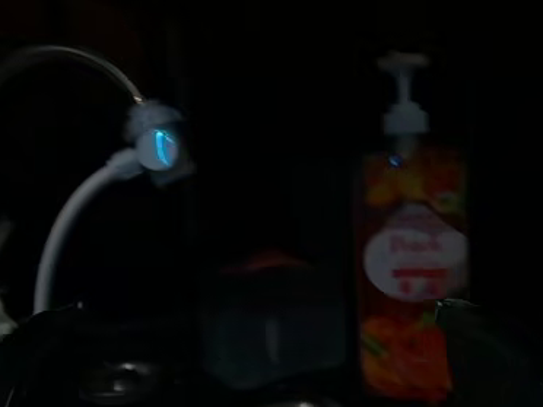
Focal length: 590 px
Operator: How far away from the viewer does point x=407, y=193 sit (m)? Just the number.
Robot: 0.457
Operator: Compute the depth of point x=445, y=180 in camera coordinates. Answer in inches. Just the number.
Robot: 18.0
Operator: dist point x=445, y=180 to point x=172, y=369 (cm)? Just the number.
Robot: 29.0
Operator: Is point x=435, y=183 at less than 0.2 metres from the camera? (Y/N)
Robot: N.
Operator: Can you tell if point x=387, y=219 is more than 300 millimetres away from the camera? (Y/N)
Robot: Y.
